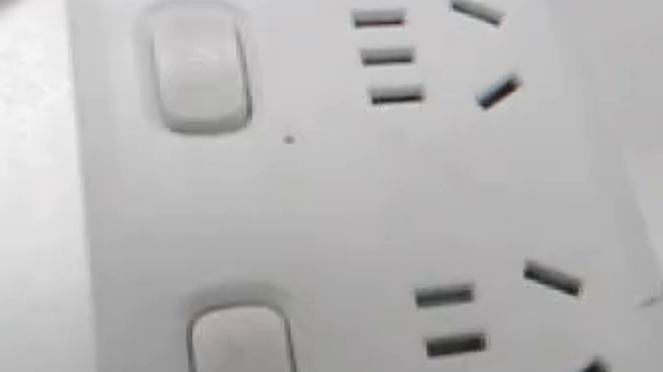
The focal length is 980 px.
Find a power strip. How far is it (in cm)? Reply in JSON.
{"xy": [393, 225], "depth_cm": 12.1}
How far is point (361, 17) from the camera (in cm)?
13.6
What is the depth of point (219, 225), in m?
0.12
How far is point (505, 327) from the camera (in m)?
0.12
